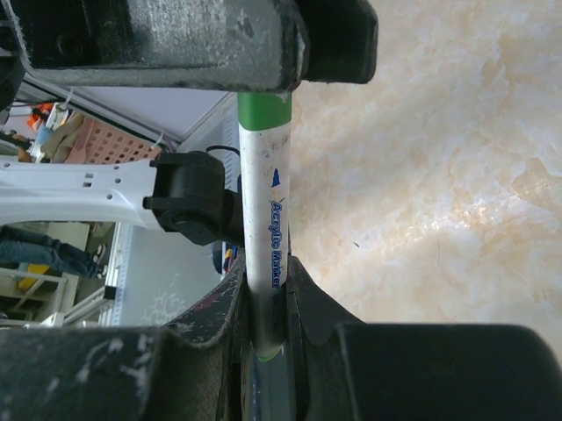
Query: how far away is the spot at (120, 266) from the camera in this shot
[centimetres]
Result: The depth is 77.7 cm.
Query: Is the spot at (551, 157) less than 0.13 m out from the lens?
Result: No.
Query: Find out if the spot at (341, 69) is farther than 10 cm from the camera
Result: No.
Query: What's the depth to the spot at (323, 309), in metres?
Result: Roughly 0.087 m.
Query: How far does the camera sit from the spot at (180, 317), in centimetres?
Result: It's 8.2 cm away.
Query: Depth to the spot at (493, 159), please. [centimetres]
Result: Maybe 27.1 cm.
